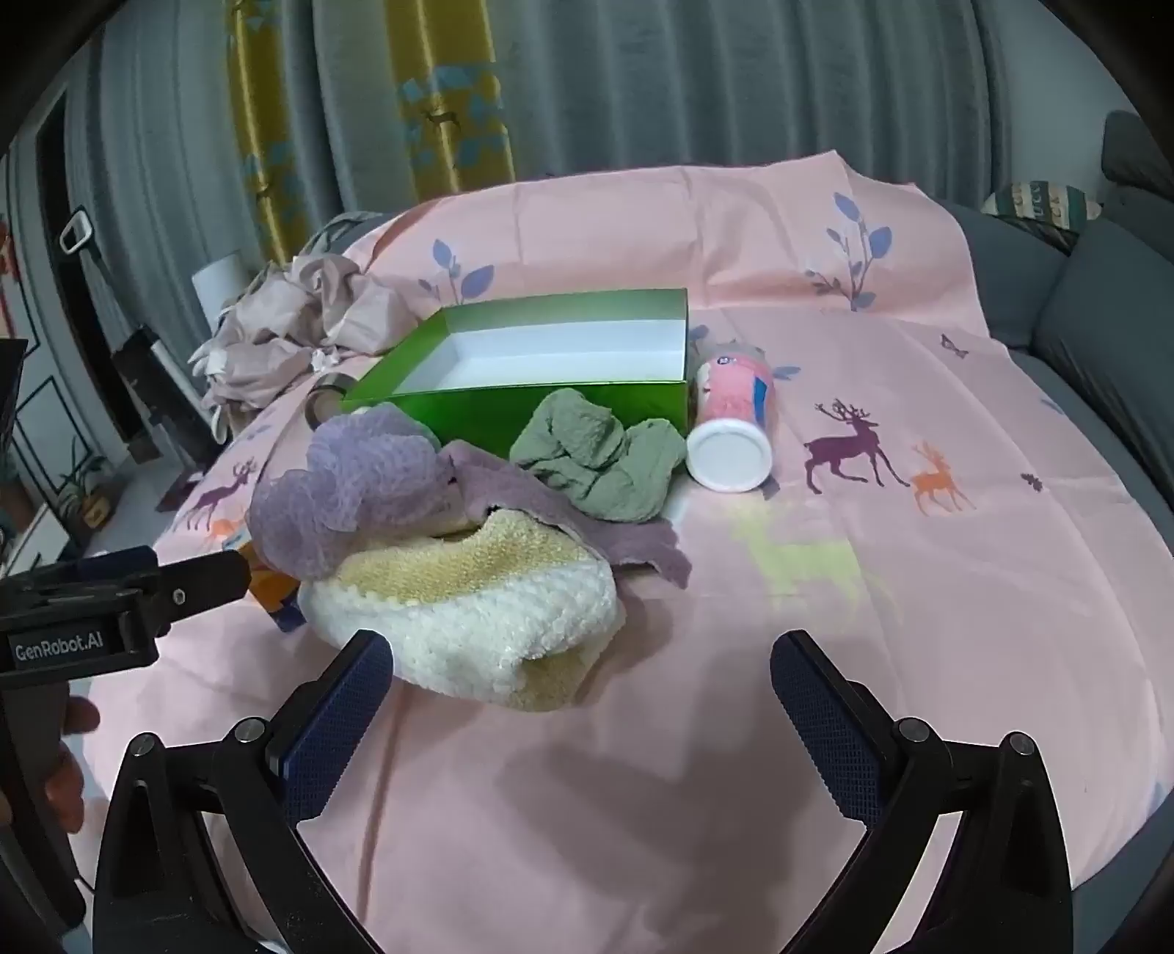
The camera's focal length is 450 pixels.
<question>I'm curious how long the green cloth at pixel [613, 472] is.</question>
<answer>9.4cm</answer>
<question>I'd like to know the distance between the purple fuzzy cloth at pixel [373, 481] and the green box at pixel [475, 369].</question>
<answer>34.2cm</answer>
<question>Jaw opening for the green cloth at pixel [613, 472]?</question>
<answer>5.9cm</answer>
<question>how far away is the green cloth at pixel [613, 472] from the white lid at pixel [727, 452]</question>
<answer>7.3cm</answer>
